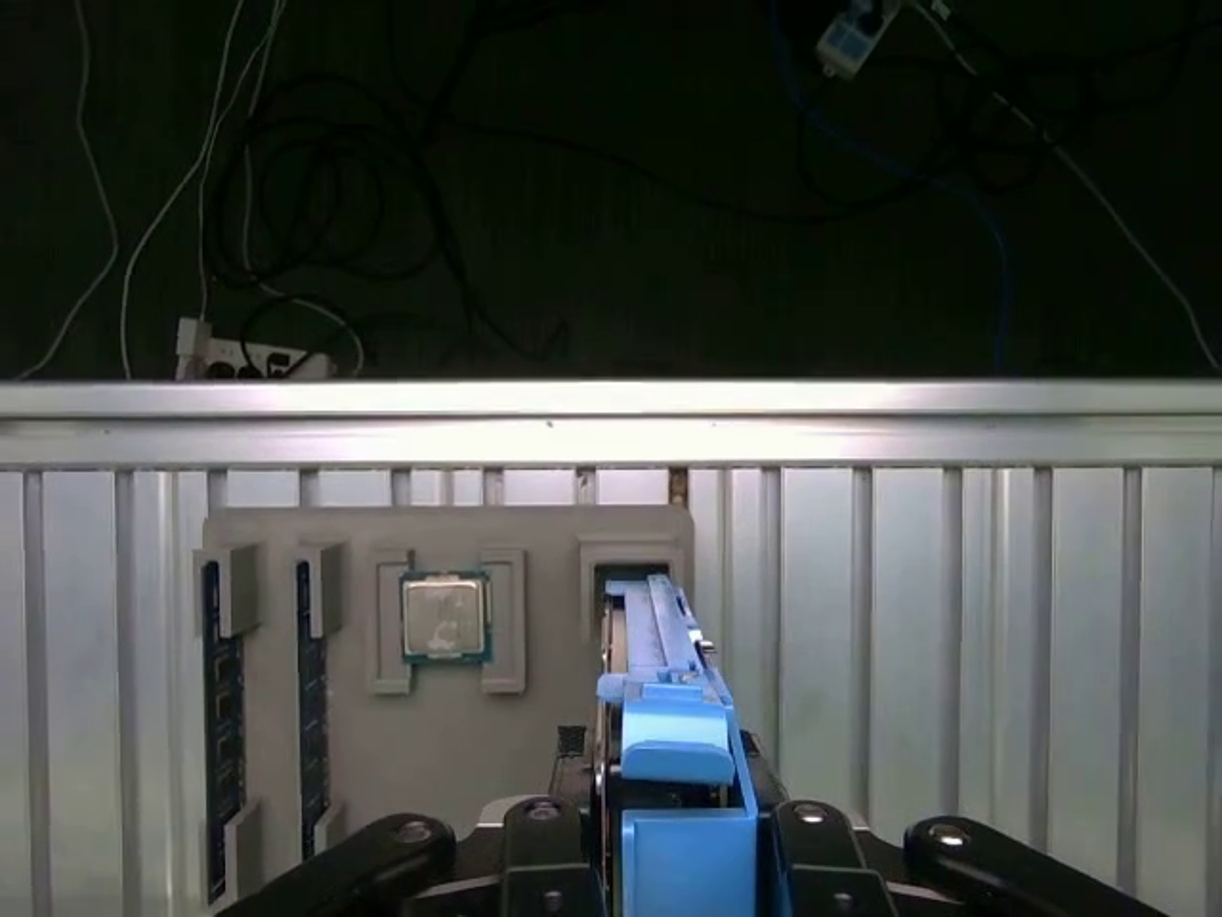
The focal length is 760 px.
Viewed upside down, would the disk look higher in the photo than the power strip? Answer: Yes.
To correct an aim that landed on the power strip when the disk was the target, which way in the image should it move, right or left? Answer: Right.
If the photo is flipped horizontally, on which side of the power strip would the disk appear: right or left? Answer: Left.
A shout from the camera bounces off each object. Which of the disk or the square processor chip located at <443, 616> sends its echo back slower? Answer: The square processor chip.
